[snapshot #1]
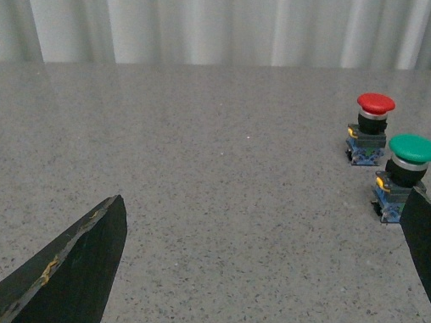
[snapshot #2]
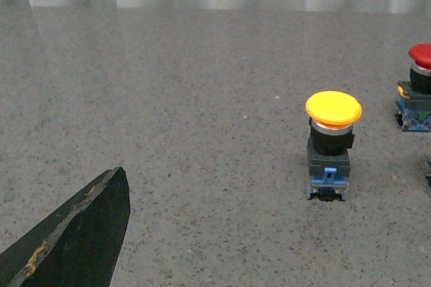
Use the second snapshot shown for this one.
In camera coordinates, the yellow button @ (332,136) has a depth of 27.8 cm.
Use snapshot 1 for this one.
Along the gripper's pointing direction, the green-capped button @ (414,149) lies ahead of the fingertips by 15.2 cm.
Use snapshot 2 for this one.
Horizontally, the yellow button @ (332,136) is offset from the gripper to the right.
